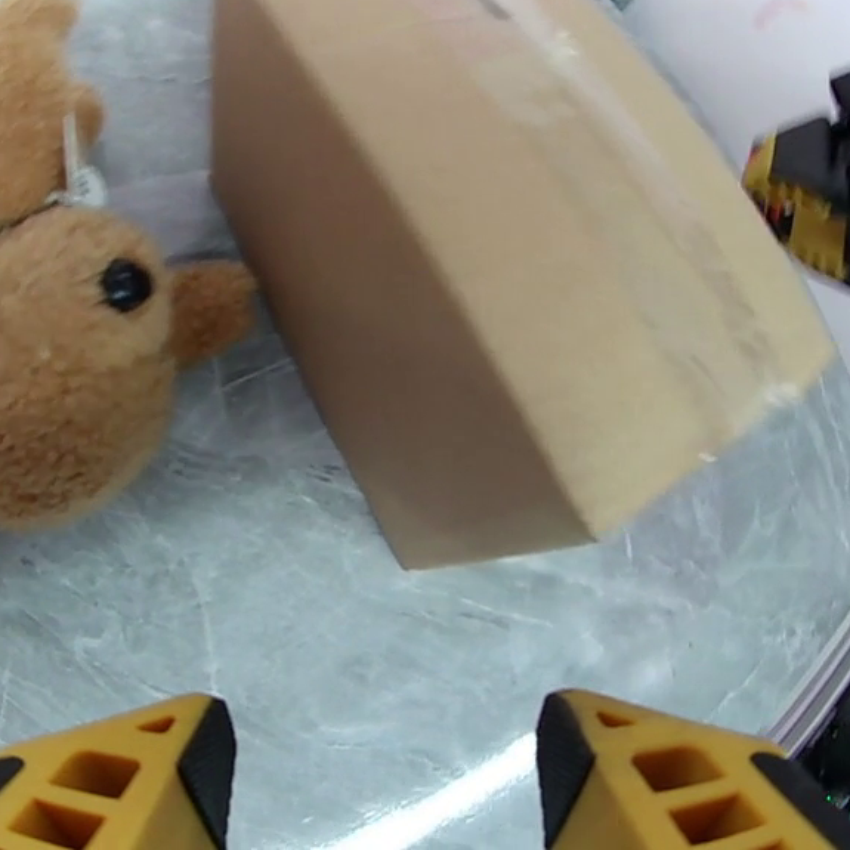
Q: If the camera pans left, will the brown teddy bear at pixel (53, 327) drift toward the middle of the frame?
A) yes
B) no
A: A
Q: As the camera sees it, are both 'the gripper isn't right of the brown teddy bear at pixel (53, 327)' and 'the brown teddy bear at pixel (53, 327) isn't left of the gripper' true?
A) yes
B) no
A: B
